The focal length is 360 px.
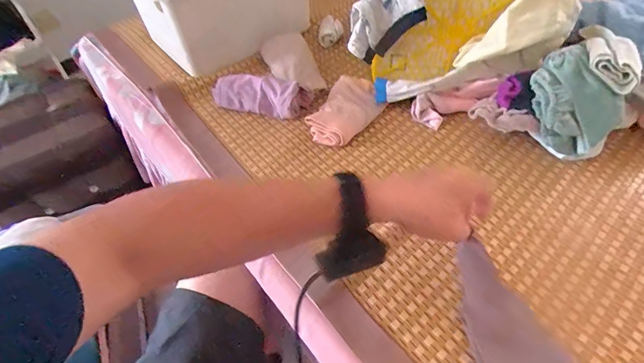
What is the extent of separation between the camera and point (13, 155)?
123.6 cm

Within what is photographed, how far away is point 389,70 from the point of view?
2.194 ft

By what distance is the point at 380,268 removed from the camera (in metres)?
0.461

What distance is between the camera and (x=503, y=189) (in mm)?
528

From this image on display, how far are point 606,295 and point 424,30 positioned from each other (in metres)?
0.453

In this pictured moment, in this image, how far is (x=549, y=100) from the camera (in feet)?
1.660

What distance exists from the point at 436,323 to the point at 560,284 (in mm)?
160

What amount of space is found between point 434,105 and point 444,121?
0.033 m

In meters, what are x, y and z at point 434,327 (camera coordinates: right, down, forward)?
(0.128, 0.165, 0.409)

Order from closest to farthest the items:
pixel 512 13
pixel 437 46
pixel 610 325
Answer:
pixel 610 325, pixel 512 13, pixel 437 46

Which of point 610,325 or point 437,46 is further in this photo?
point 437,46

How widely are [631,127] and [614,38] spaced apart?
0.155 metres

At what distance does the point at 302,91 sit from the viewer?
0.651 meters

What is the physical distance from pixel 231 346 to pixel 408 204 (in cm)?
31.2

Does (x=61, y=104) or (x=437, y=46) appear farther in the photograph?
(x=61, y=104)

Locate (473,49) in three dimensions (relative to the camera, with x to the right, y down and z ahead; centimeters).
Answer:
(24.7, -21.6, 58.8)

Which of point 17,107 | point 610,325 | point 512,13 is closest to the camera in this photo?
point 610,325

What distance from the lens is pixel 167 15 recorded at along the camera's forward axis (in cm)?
66.8

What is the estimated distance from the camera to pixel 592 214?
0.499m

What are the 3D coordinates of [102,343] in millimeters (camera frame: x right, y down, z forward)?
(-371, 273, 609)

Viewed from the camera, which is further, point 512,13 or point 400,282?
point 512,13

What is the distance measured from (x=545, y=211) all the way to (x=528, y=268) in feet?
0.339

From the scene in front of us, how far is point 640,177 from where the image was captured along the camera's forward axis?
54.1 centimetres
